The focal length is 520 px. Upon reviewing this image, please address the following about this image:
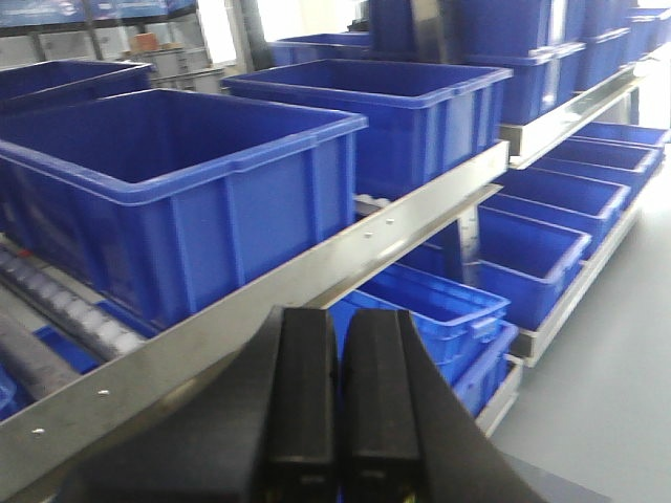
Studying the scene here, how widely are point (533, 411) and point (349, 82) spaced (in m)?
0.989

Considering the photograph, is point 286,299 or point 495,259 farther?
point 495,259

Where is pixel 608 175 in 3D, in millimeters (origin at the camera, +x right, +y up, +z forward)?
(1112, 205, 2036)

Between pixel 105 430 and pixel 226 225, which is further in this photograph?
pixel 226 225

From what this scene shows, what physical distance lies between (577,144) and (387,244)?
1.967 m

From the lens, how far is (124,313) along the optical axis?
0.578 m

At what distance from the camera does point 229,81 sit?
40.31 inches

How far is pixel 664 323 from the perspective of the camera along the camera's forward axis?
1.669m

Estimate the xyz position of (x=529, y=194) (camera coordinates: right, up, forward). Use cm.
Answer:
(81.5, 13.3, 205.5)

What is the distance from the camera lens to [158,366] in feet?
1.668

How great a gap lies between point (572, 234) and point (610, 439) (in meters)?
0.567

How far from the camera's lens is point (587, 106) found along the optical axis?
5.032 ft

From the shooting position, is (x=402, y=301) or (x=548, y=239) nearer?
(x=402, y=301)

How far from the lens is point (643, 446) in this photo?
48.21 inches

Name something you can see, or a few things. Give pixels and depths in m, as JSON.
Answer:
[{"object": "shelf", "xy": [346, 246], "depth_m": 0.718}]

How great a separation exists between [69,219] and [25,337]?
14.2 cm

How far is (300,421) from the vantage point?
82mm

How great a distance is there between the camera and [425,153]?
0.852 metres
